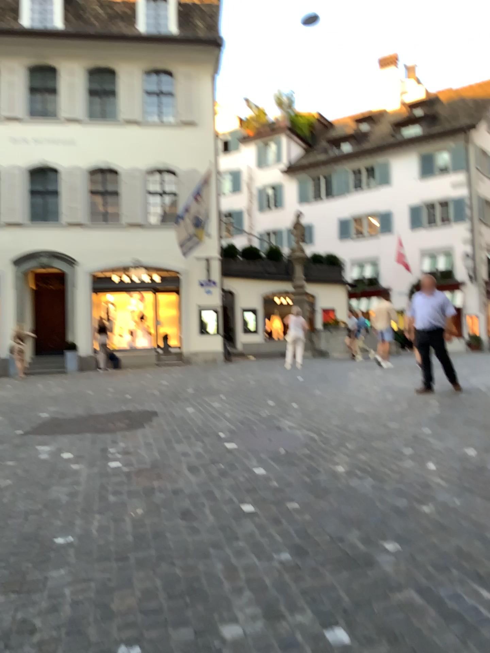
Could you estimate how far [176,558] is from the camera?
9.64 feet

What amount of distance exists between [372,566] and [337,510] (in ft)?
2.60

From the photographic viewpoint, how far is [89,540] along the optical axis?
3.18 meters

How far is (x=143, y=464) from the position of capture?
4.77m

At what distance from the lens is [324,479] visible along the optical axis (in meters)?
4.30

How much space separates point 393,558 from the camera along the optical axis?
296cm

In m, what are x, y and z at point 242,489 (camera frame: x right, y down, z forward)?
(-0.01, 1.30, 4.08)

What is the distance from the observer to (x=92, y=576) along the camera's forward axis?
274 cm

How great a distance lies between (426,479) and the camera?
4242mm

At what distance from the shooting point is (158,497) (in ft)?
12.9

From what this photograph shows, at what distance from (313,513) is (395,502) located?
0.62 metres

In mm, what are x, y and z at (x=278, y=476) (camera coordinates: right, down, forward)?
(280, 1288, 4375)

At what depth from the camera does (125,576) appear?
2.74m

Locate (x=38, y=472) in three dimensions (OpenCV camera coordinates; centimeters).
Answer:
(-177, 132, 462)
